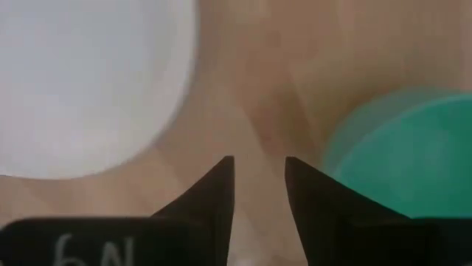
> How far ahead along the tool axis is the bowl located at (397,156) from the TCP? Tell me briefly.
Something like 4.4 in.
> How much lateral travel brings the tool tip in line with the bowl located at (397,156)? Tell me briefly.
5.8 in to the right, approximately.
